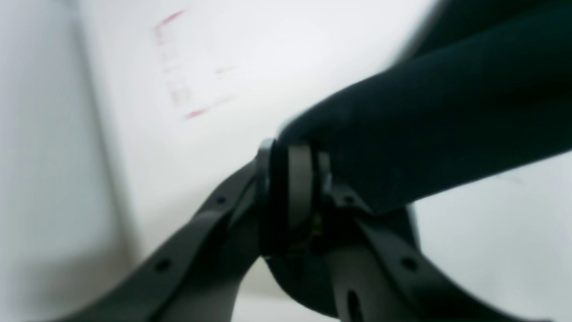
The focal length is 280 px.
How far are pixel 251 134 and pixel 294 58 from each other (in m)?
0.100

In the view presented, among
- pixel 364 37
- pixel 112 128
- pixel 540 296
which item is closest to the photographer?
pixel 540 296

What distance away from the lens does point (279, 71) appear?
0.326 m

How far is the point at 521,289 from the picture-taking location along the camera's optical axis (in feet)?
0.705

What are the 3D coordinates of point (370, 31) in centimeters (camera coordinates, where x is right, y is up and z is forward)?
(8.8, 13.4, 29.1)

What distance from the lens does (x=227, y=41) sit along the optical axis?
361mm

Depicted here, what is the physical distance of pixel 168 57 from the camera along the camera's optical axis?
0.395 meters

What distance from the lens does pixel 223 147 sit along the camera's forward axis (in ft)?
1.124

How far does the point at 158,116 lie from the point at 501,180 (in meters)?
0.401

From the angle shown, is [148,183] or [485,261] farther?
[148,183]

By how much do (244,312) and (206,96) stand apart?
0.265 metres

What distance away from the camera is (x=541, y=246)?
0.213 m

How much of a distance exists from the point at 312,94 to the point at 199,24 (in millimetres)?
198

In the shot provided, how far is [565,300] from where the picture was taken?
20.2 cm

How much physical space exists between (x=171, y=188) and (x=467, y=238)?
0.338 metres

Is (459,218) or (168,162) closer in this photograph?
(459,218)

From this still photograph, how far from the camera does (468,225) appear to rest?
0.235 m

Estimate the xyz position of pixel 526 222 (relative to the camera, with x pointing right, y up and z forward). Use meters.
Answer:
(0.196, -0.050, 0.219)

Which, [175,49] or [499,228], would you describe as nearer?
[499,228]

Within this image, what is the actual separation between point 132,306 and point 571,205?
0.968 feet

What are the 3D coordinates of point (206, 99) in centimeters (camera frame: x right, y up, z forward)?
(-10.2, 7.9, 36.1)

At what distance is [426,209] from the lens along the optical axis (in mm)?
248

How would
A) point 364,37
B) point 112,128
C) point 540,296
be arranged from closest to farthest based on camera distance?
point 540,296 → point 364,37 → point 112,128
